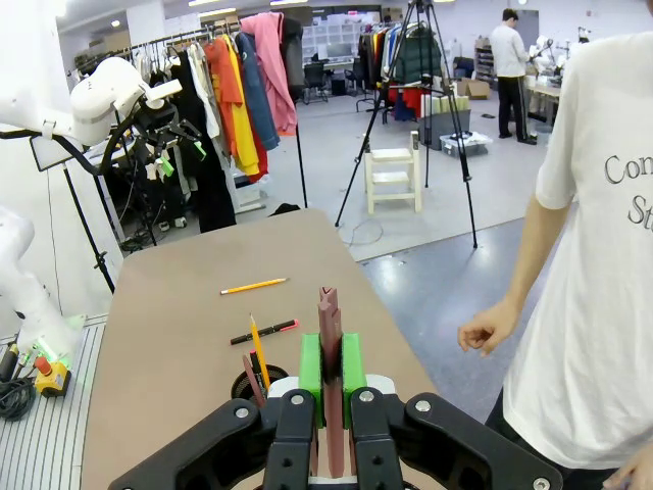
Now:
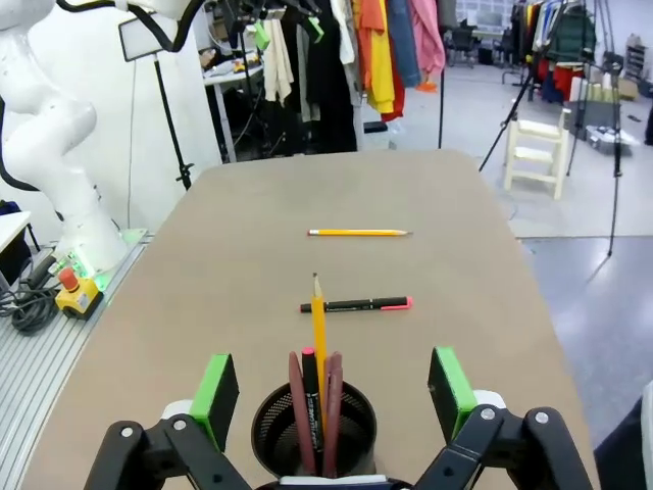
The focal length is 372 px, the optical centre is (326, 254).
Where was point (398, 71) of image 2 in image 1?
[258, 137]
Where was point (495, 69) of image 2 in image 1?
[349, 99]
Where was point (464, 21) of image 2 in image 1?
[315, 56]
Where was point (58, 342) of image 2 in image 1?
[47, 418]
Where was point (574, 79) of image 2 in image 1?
[423, 96]
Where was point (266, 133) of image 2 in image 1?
[146, 202]
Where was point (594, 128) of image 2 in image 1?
[447, 137]
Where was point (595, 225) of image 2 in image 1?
[456, 225]
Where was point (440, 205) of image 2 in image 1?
[305, 255]
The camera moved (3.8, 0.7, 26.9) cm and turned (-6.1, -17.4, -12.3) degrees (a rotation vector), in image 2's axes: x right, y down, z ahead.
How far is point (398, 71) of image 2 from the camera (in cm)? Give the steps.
Same point in image 1: (258, 137)
Lens distortion: too large to triangulate
Estimated depth ≈ 150.4 cm
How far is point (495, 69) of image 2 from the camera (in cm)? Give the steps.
Same point in image 1: (349, 99)
Lens distortion: too large to triangulate
Estimated depth ≈ 548.6 cm
